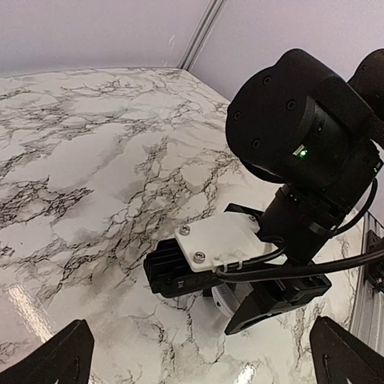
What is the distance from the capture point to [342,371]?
0.214ft

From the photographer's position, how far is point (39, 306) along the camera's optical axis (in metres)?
0.192

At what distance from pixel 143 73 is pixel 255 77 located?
1.884 feet

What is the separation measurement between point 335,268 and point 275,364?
179 mm

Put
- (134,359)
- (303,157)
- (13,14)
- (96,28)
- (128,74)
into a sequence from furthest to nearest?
(128,74)
(96,28)
(13,14)
(134,359)
(303,157)

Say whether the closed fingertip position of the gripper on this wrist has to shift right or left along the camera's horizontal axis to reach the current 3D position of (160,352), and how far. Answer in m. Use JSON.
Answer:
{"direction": "left", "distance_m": 0.032}

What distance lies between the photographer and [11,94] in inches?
14.44

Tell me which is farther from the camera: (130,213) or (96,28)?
(96,28)

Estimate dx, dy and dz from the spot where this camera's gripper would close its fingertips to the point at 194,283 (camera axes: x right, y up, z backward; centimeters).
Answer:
(-0.2, -0.2, -7.1)

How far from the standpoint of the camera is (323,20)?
0.568 m

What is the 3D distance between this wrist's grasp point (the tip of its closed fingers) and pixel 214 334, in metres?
0.177

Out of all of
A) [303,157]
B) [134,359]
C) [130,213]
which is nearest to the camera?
[303,157]

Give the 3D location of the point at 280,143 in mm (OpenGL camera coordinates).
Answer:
(42, 23, -123)

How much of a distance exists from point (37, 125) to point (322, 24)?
71.5cm

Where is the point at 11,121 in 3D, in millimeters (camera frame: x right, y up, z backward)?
(-263, 103, -325)

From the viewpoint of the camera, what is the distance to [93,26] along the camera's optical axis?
49.4cm

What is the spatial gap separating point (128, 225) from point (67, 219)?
0.226 feet

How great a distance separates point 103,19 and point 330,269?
0.629 meters

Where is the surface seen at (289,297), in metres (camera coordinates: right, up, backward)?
(0.068, -0.075, -0.172)

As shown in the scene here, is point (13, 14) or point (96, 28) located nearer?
point (13, 14)

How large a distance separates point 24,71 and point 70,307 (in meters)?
0.478

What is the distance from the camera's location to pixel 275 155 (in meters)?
0.125

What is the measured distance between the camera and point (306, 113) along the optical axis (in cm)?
11.6

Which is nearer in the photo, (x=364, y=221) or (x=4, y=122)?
(x=4, y=122)

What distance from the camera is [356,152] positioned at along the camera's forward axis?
15.0cm

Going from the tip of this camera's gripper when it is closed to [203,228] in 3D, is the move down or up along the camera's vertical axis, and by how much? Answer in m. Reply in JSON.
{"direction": "up", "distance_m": 0.030}

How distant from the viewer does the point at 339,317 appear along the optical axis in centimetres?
32.7
